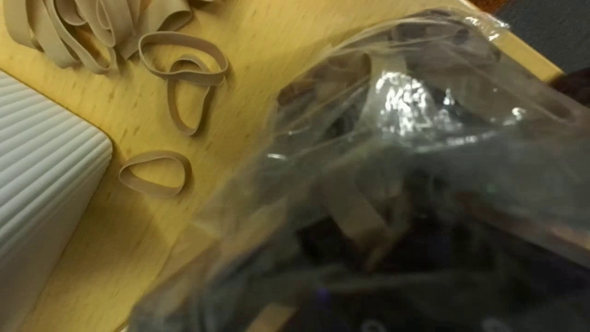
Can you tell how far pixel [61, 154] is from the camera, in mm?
about 198 millimeters
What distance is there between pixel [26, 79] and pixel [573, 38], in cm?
about 121.4 centimeters
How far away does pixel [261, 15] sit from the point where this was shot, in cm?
about 20.8 centimeters
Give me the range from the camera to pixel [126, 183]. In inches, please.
about 10.1 inches
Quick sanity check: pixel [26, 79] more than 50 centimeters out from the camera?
no
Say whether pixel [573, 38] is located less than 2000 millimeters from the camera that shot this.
yes
